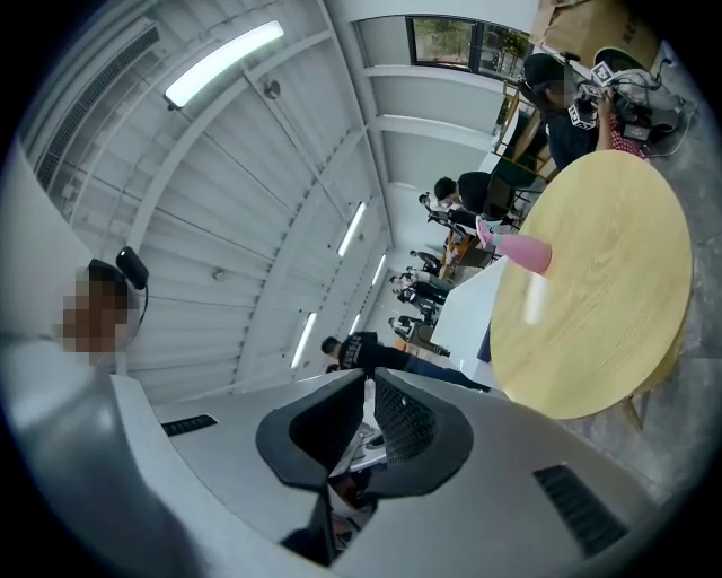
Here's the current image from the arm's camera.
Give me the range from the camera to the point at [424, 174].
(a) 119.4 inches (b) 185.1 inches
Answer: (a)
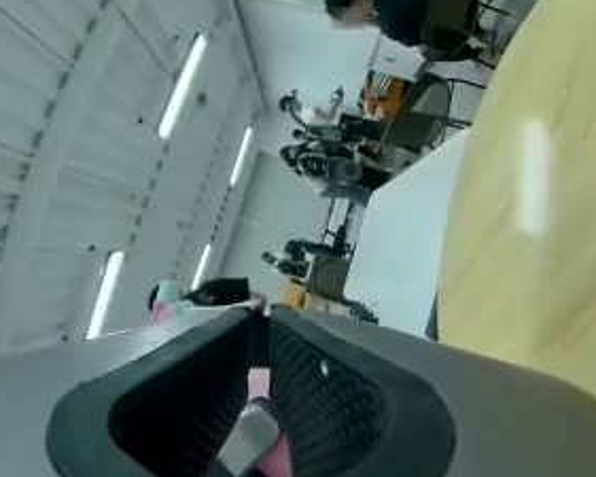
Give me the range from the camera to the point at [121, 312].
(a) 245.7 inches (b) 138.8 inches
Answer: (b)
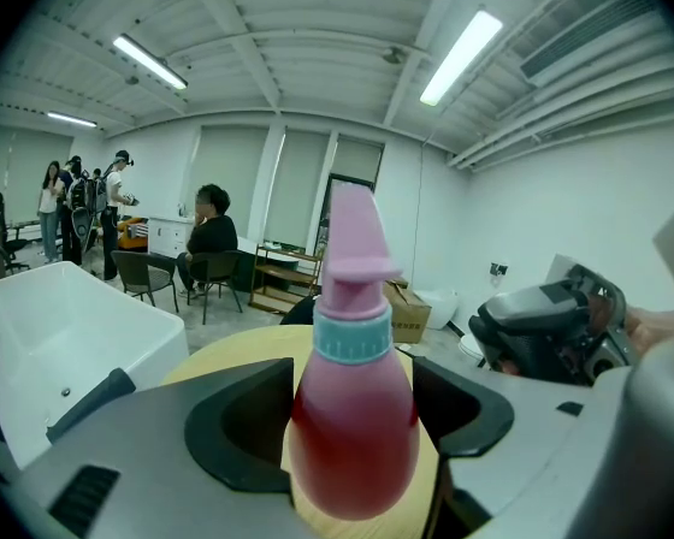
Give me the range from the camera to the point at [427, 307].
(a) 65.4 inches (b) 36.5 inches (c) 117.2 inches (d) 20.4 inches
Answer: (a)
